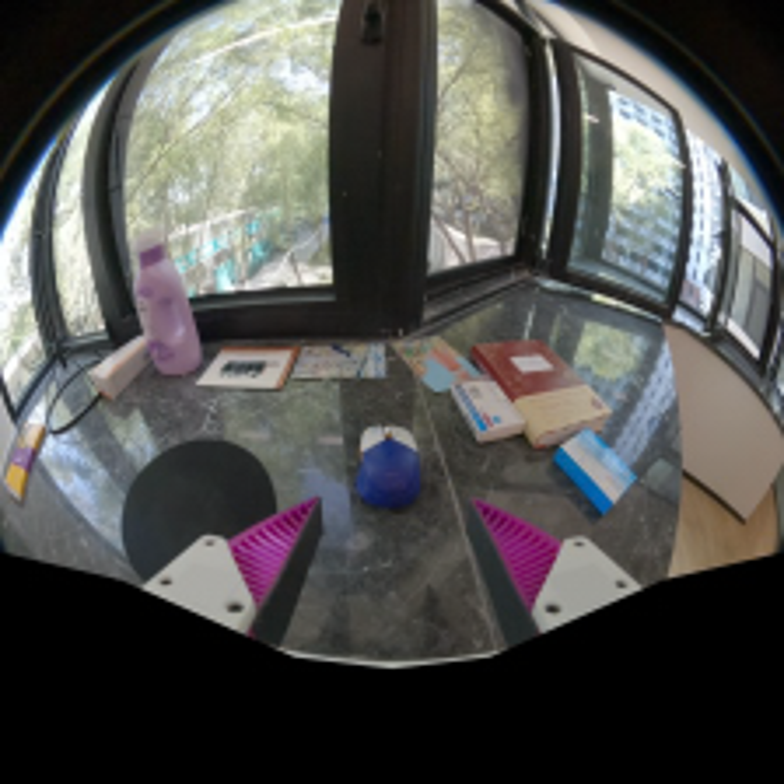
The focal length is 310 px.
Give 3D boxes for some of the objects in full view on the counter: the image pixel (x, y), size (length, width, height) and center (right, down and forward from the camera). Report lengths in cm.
1. blue computer mouse: [390, 456], [9.7, 5.8, 4.1], [-0.3, 7.6, 31.6] cm

